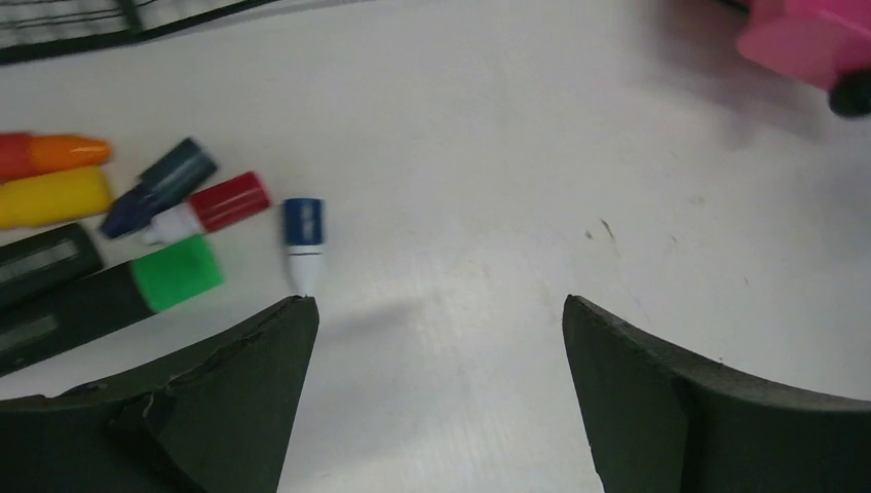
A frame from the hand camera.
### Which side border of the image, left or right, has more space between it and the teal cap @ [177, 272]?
Right

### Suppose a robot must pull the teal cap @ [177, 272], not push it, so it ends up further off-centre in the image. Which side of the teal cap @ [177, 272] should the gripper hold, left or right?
Left

